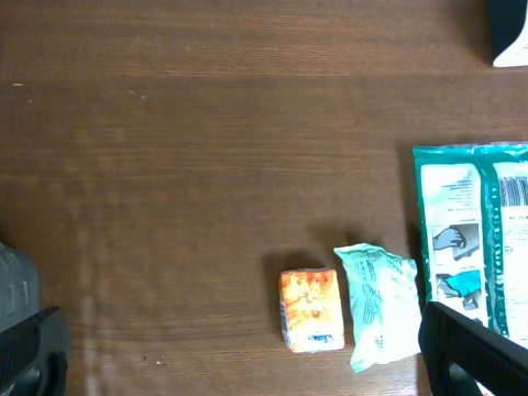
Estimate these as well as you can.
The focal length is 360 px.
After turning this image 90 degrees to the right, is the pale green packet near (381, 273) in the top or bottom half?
bottom
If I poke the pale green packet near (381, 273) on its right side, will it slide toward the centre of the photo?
yes
